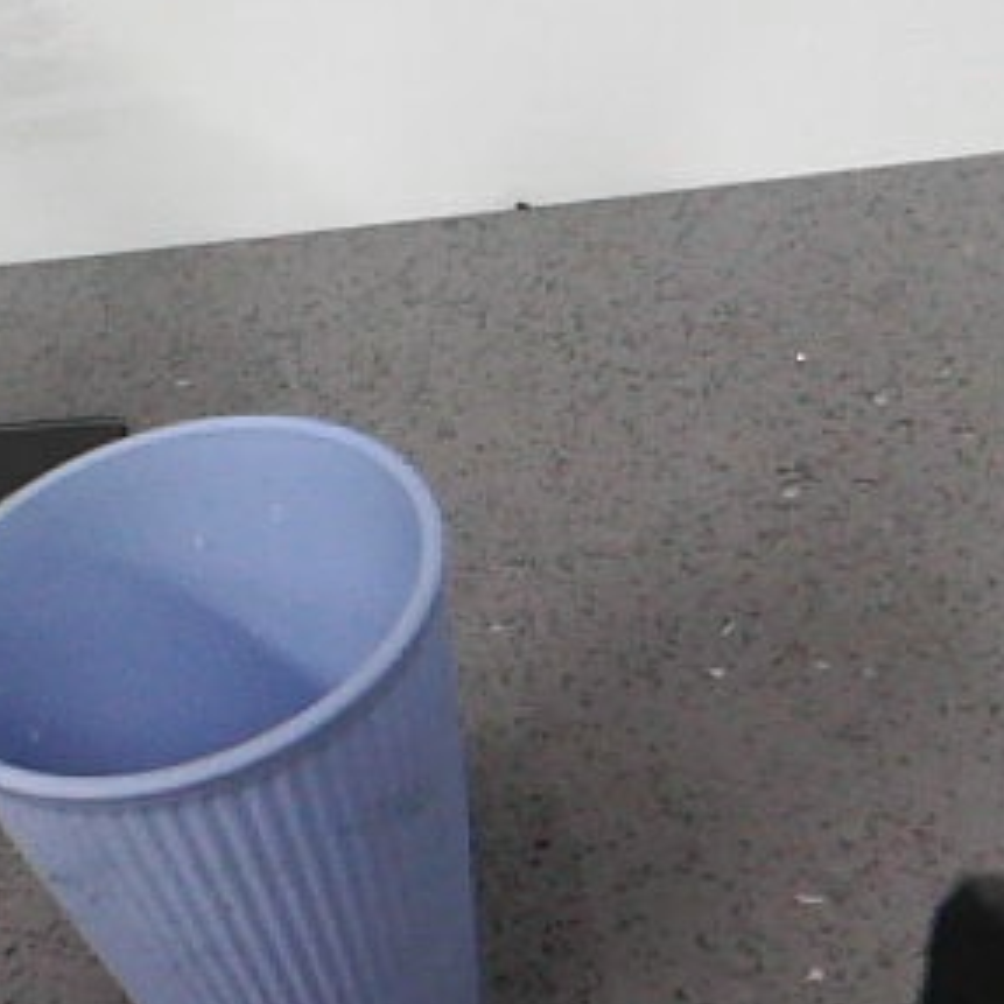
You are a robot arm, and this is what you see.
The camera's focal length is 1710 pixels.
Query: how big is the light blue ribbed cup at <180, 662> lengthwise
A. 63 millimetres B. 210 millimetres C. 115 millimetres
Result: C
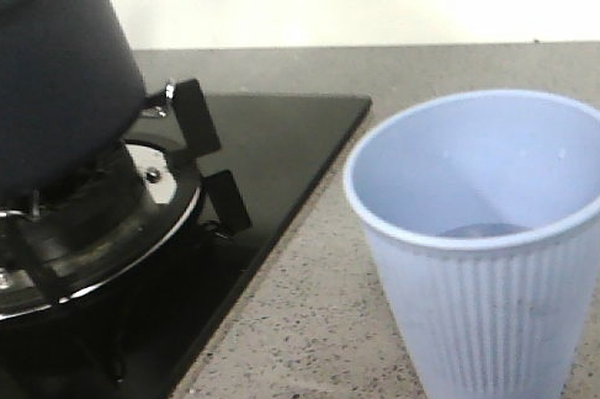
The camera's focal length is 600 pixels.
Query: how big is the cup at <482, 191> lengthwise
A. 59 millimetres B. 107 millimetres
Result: B
